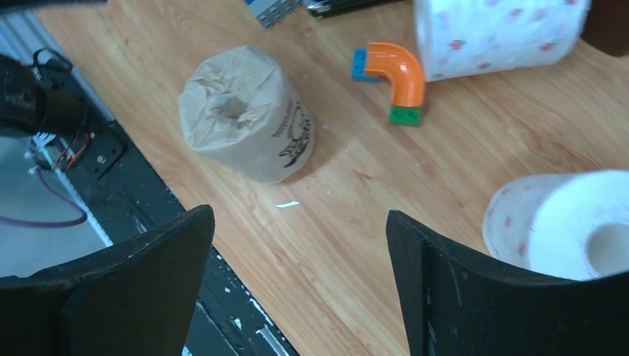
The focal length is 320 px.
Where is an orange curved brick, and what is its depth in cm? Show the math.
Position in the image: (392, 62)
Edges: (364, 71), (424, 77)
Apparent span = sqrt((424 - 364)**2 + (77 - 71)**2) = 60 px
True span ~ 6.3 cm
Depth = focal length * true span / apparent span = 320 * 6.3 / 60 = 33.6 cm
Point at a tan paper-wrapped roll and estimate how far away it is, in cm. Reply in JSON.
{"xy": [245, 116], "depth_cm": 26.9}
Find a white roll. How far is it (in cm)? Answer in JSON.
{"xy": [481, 36], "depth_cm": 26.5}
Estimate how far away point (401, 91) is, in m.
0.336
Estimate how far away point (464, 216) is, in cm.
34.8
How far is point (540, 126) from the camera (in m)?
0.334
